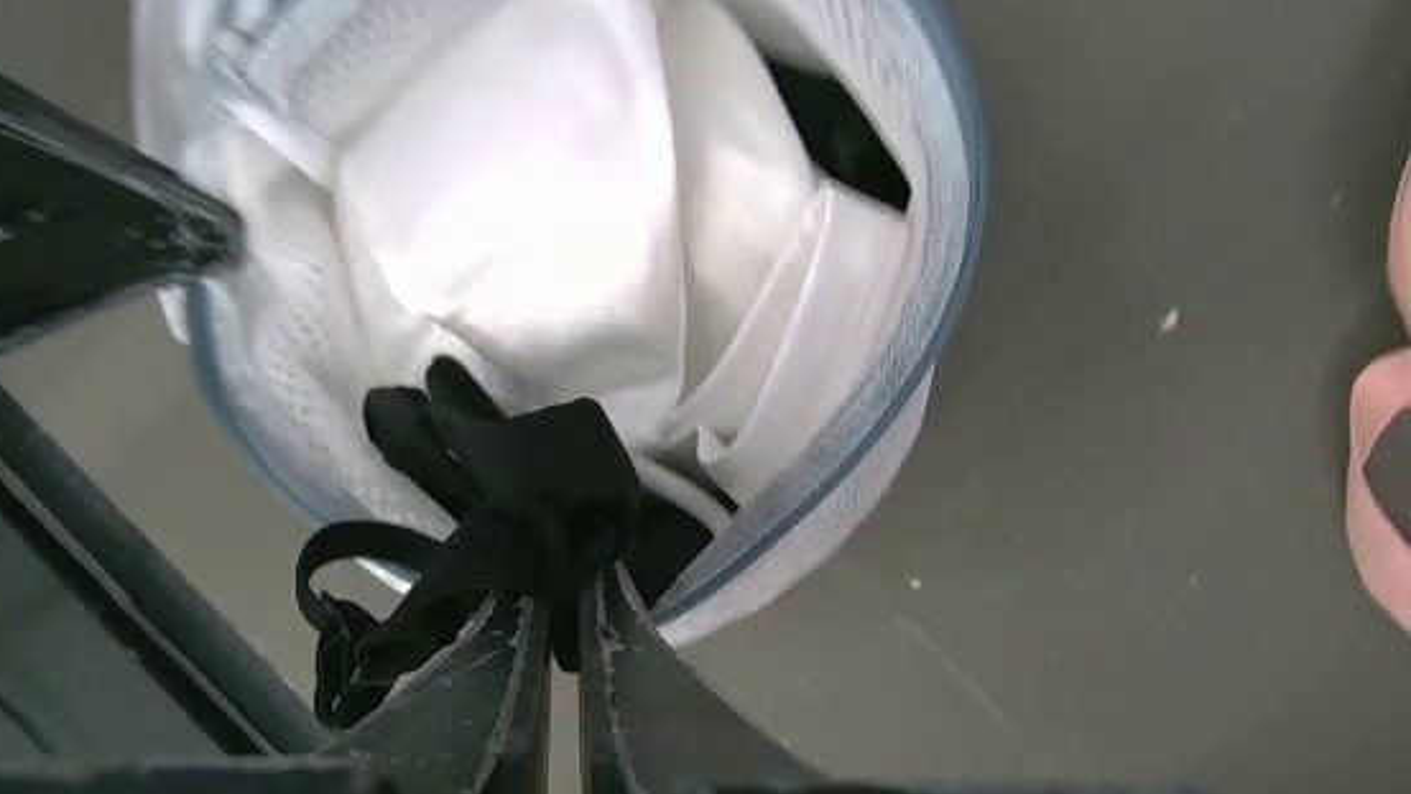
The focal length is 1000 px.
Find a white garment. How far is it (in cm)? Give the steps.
Location: (506, 195)
Opposite edges: (340, 204), (674, 184)
Size in pixels = sqrt((674 - 340)**2 + (204 - 184)**2) = 335 px
True size ~ 7.3 cm
Depth = focal length * true size / size in pixels = 1000 * 7.3 / 335 = 21.8 cm
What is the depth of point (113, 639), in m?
0.389
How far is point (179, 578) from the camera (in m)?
0.384
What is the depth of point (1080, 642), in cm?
30.8
